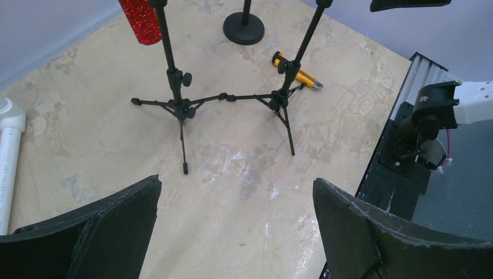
<question>Which image half, right or left, should the arm drop a lid in so it shares a side with the microphone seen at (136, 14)?</question>
<answer>Left.</answer>
<question>Were the microphone exchanged with an item placed at the very middle of the picture, in which direction, right or left, would the item be carried?</question>
<answer>Left.</answer>
